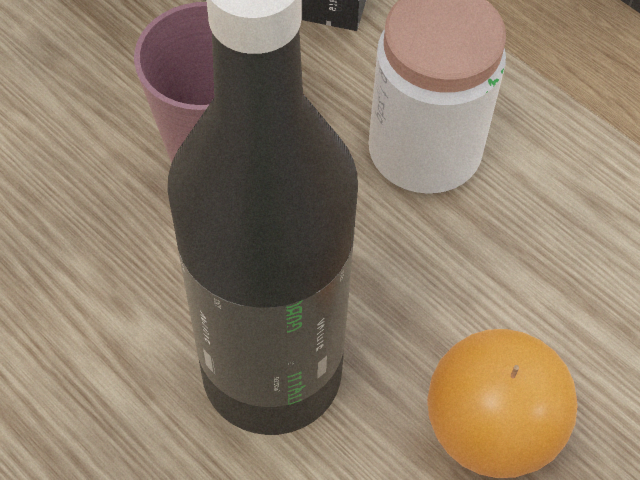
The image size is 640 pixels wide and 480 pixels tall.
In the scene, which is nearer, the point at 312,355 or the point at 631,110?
the point at 312,355

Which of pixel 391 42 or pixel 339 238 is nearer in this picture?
pixel 339 238

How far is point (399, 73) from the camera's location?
58.6 centimetres

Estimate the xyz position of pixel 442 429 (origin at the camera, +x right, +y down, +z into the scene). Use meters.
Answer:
(0.060, 0.093, 0.551)

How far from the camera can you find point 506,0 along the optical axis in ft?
5.777

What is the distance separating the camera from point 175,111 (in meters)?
0.580

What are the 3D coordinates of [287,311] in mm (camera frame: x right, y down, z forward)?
(-13, 30, 468)

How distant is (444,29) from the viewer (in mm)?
587

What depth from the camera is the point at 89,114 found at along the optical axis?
693 millimetres

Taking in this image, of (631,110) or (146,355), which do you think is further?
(631,110)

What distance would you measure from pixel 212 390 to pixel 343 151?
0.608 feet

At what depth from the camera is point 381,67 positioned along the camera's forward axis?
59.8 centimetres

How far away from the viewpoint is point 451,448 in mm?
552

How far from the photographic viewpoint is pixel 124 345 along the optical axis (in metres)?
0.616

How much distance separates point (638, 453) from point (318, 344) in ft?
0.641

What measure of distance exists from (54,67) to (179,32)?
0.129 m

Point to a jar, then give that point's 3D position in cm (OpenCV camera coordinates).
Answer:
[435,91], at (6.0, -7.7, 58.2)

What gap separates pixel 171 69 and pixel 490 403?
25.8cm
